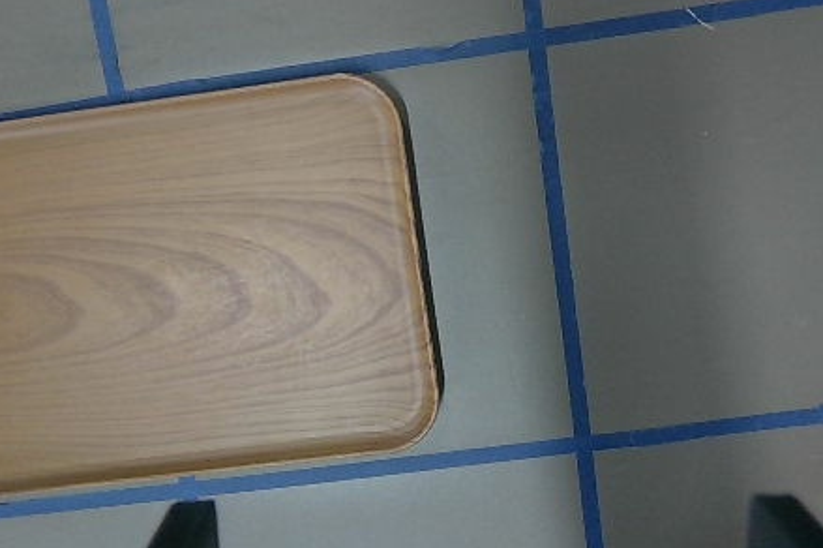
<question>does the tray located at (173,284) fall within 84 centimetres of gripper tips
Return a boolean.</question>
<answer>True</answer>
